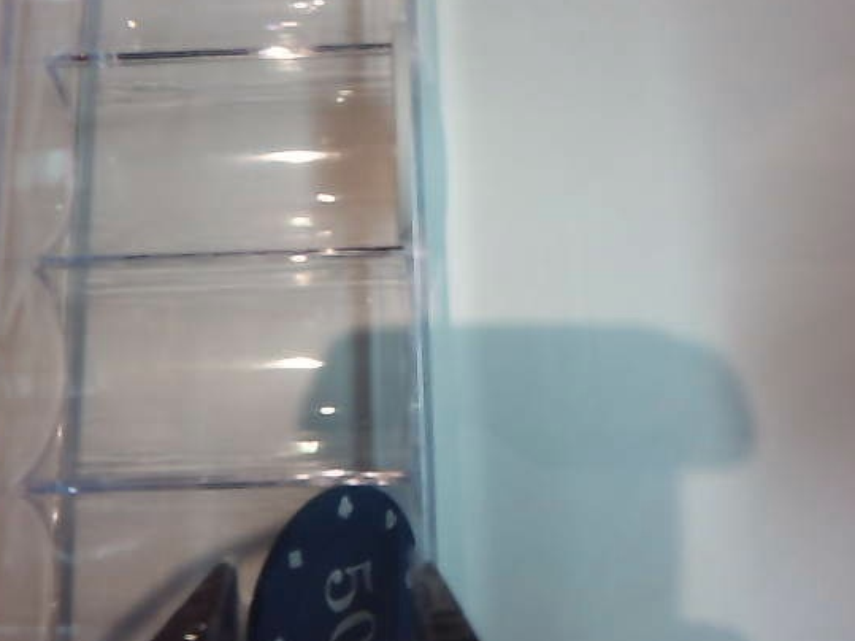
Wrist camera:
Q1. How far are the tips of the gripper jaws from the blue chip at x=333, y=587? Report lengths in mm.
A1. 13 millimeters

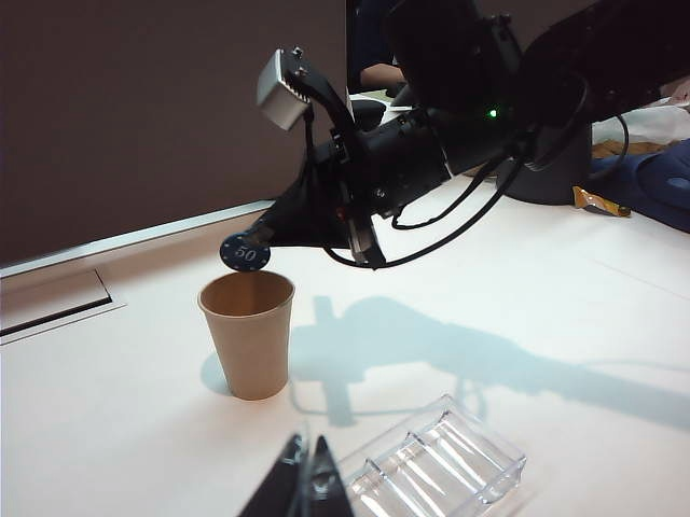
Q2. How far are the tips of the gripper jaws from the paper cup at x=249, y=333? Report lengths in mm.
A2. 288 millimeters

